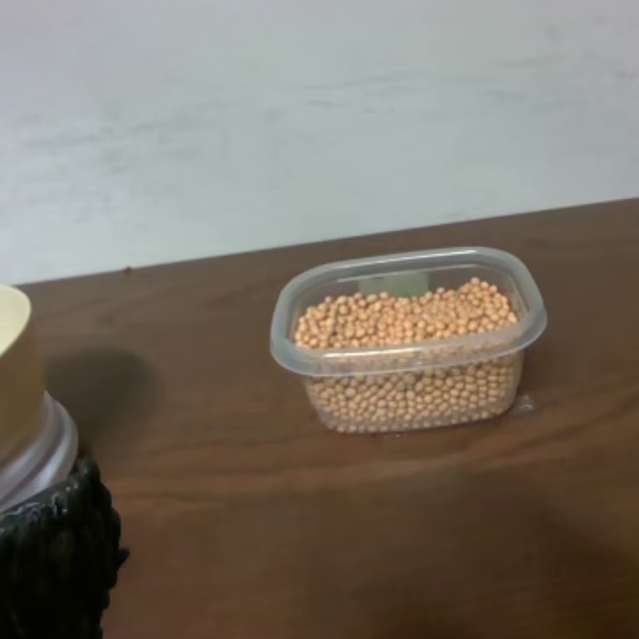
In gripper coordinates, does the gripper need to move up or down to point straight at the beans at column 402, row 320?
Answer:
down
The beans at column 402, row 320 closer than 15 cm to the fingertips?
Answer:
no
